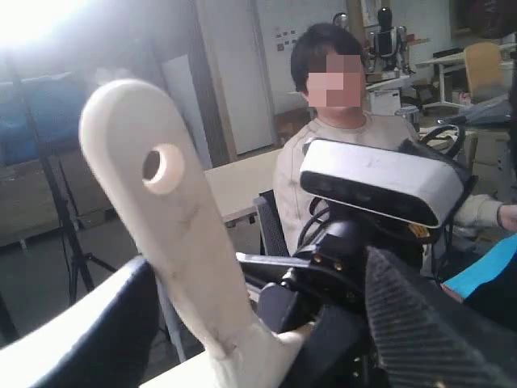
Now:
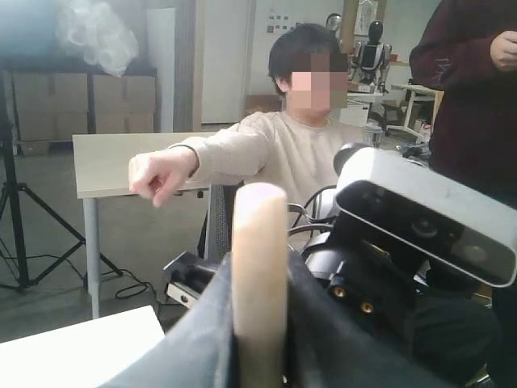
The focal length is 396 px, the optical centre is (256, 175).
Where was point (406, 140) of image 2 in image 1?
[448, 113]
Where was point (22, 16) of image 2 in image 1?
[54, 102]
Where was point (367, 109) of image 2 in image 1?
[397, 95]
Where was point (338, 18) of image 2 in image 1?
[343, 16]
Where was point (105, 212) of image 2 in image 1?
hidden
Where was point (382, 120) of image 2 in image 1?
[416, 101]
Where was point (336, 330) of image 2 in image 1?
on the gripper
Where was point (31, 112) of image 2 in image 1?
[83, 186]
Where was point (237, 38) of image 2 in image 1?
[250, 65]
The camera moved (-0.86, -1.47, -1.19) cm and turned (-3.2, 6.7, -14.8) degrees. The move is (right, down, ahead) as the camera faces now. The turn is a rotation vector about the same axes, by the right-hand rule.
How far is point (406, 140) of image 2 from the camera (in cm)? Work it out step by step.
In image 1: (448, 113)
Lens distortion: small
Corrected for the turn = (448, 113) rotated by (3.2, -6.7, 14.8) degrees = (407, 137)
Disparity in y = 137 - 140 = -3 px, too small to triangulate
Depth ≈ 418.4 cm
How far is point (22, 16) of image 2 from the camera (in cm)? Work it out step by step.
In image 1: (54, 102)
Lens distortion: small
Corrected for the turn = (54, 102) rotated by (3.2, -6.7, 14.8) degrees = (20, 13)
Disparity in y = 13 - 16 = -3 px, too small to triangulate
Depth ≈ 290.3 cm
